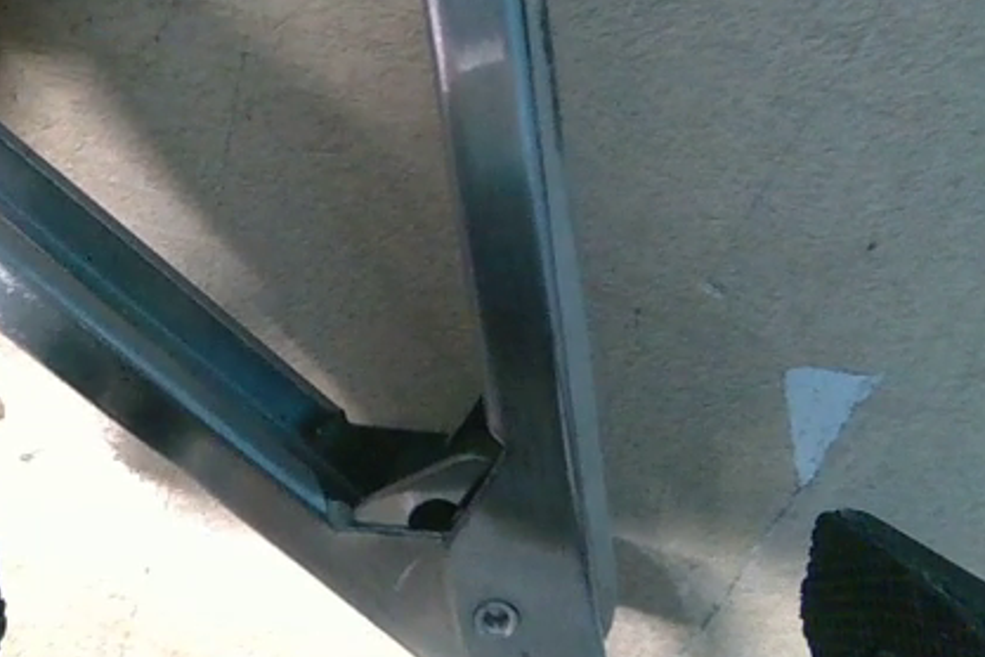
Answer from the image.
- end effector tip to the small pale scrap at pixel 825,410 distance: 4.9cm.
